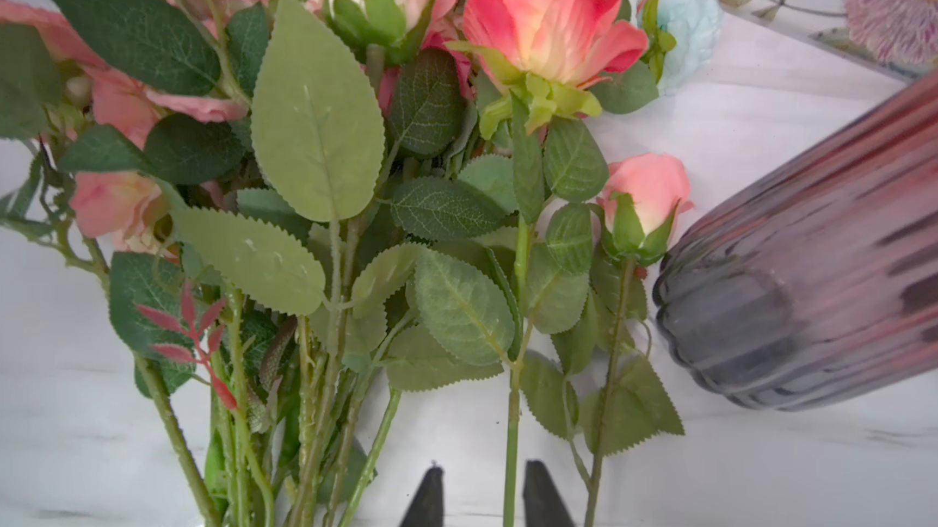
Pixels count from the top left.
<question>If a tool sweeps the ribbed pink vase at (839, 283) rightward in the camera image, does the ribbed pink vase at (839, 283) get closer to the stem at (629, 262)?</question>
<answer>no</answer>
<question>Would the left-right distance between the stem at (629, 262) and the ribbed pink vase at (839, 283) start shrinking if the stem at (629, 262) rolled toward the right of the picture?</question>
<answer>yes</answer>
